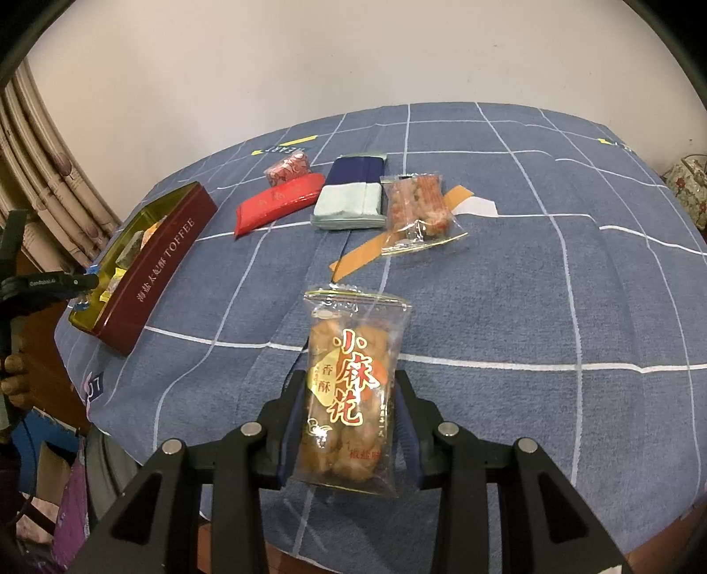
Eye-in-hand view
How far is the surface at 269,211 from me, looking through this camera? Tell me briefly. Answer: Depth: 0.249 m.
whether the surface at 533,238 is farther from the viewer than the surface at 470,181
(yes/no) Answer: no
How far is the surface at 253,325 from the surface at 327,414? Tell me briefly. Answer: I get 0.103 m.
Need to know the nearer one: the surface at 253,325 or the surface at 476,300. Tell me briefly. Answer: The surface at 476,300 is nearer.
